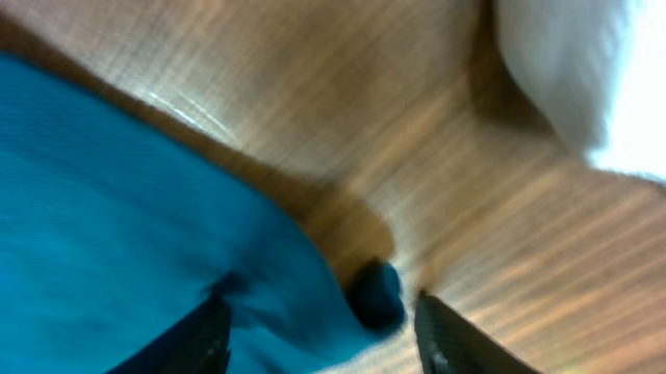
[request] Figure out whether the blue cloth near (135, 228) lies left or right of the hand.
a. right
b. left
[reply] b
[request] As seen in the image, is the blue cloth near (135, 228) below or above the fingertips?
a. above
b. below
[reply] a
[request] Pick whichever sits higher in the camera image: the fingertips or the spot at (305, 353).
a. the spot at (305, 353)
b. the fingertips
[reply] b
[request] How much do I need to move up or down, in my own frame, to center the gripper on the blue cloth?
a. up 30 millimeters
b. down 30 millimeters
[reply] a
